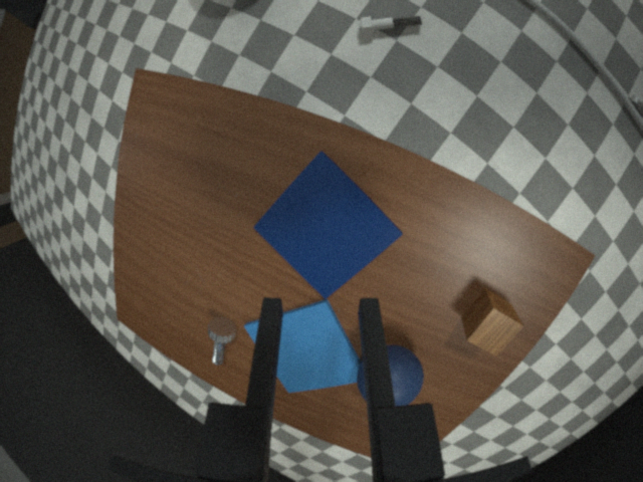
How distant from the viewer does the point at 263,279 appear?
264mm

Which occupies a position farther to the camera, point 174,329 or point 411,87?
point 174,329

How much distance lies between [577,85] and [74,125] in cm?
53.0

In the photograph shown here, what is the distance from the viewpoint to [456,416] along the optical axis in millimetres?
261

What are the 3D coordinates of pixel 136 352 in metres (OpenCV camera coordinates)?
(-0.286, 0.173, 0.380)

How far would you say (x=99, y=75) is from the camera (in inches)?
9.64

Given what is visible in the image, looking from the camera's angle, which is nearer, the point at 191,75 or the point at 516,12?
the point at 516,12

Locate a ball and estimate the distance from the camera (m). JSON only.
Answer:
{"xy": [401, 374], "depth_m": 0.205}

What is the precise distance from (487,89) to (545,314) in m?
0.19

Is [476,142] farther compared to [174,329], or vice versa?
[174,329]

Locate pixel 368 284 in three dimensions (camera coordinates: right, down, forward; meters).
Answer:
(0.038, 0.035, 0.238)

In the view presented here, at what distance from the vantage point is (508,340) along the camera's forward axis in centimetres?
18.7

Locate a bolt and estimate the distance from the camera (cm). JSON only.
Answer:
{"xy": [388, 23], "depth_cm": 16.3}

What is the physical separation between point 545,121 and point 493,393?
254mm

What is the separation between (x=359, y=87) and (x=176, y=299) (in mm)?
282

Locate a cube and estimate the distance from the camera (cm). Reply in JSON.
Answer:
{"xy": [490, 322], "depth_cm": 18.7}

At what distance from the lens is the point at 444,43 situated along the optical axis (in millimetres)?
166

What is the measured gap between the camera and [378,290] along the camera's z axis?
238mm

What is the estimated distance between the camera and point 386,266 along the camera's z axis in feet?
0.75

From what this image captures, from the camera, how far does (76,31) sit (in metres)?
0.23

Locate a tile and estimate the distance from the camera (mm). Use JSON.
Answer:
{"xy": [327, 226], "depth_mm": 226}
